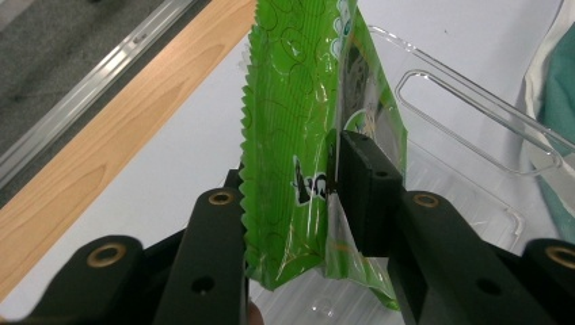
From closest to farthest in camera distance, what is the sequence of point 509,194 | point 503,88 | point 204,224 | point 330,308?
point 204,224 → point 330,308 → point 509,194 → point 503,88

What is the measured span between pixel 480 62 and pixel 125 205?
0.289 m

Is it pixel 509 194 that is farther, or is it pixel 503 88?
pixel 503 88

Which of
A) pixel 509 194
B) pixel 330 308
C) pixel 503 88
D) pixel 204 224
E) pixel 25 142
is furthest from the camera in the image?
pixel 25 142

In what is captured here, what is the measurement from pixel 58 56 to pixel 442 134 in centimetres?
125.0

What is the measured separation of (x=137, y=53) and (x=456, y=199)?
1.105 m

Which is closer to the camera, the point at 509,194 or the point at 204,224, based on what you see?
the point at 204,224

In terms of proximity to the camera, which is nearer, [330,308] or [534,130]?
[330,308]

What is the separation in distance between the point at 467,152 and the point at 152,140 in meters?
0.229

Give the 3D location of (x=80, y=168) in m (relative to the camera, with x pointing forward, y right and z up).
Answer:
(0.233, -0.165, -0.005)

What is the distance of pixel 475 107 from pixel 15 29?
143.9cm

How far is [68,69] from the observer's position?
3.261ft

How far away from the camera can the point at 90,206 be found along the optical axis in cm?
20.6

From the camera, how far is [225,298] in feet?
0.161

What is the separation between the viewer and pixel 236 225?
6.7 centimetres

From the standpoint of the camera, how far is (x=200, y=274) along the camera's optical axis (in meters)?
0.054

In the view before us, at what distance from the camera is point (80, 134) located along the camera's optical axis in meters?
0.241

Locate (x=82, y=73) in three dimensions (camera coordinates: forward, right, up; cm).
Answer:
(99.1, -69.7, 30.2)

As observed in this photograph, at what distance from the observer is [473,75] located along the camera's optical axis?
0.749ft

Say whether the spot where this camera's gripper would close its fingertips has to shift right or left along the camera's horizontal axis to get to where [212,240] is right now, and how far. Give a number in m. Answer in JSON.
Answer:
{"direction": "left", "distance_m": 0.021}

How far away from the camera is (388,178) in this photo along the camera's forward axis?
7.6cm

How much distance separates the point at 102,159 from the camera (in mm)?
234

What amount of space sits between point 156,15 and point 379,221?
122.0cm

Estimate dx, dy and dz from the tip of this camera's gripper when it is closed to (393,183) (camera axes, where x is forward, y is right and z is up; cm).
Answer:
(-3.2, 2.3, -1.0)

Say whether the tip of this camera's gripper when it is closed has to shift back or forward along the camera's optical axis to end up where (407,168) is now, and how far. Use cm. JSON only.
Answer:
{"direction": "forward", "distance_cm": 9.8}

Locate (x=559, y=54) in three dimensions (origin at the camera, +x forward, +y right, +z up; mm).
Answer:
(212, 196, 78)

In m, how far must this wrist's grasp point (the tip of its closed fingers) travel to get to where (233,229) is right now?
0.049
